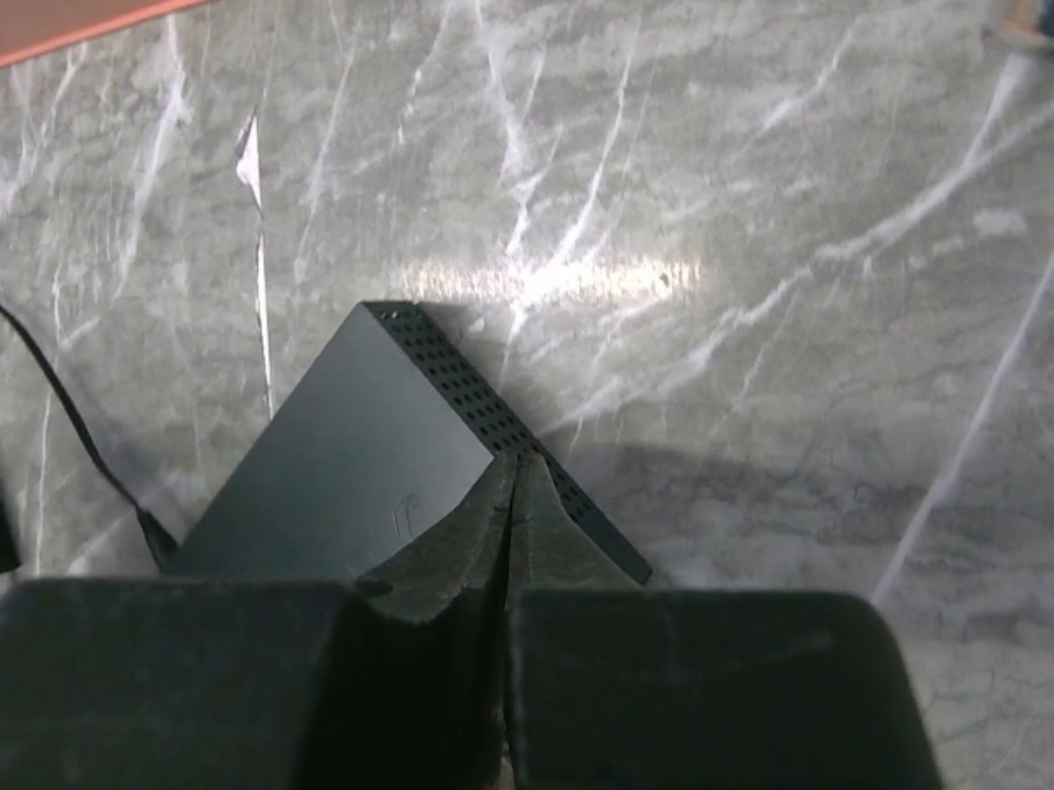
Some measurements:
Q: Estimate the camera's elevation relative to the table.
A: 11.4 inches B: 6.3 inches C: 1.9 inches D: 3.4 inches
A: B
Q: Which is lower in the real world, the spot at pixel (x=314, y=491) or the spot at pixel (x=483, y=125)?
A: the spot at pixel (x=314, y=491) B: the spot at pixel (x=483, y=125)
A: B
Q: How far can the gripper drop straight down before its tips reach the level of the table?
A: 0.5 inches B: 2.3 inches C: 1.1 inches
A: C
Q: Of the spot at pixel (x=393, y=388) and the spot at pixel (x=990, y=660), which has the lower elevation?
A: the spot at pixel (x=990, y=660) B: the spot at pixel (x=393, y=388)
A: A
